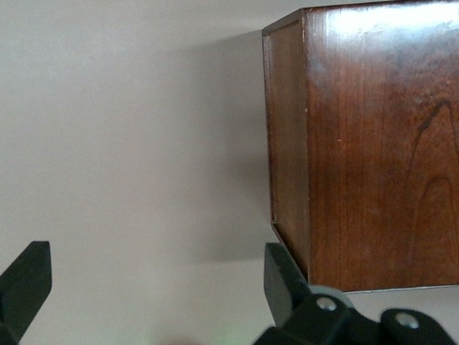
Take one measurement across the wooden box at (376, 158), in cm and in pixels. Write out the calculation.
Physical size ≈ 33.7 cm
Edges: (369, 4), (383, 288)
Size in pixels = sqrt((383 - 369)^2 + (288 - 4)^2) = 284 px
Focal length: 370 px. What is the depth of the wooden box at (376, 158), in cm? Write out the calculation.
Depth = focal length * physical size / size in pixels = 370 * 33.7 / 284 = 43.9 cm
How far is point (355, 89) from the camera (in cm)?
40.9
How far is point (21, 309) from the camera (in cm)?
12.4
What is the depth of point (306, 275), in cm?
45.6
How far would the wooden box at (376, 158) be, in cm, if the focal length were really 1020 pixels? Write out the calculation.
Depth = focal length * physical size / size in pixels = 1020 * 33.7 / 284 = 121.0 cm
